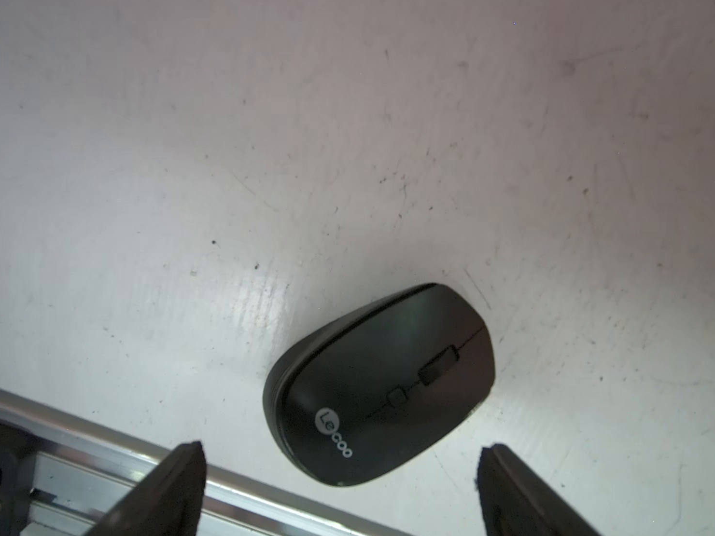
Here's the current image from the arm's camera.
1. What's the horizontal offset of the aluminium rail at (251,497) from the tool tip in this view?
Left by 0.051m.
2. how far forward must the claw go to be level with the black Lecoo mouse at (382,387)
Roughly 0.035m.
3. Tell me how much farther the gripper must advance to line up with the aluminium rail at (251,497).
Roughly 0.038m.
4. Is the black Lecoo mouse at (382,387) leftward or rightward of the gripper?
Right.
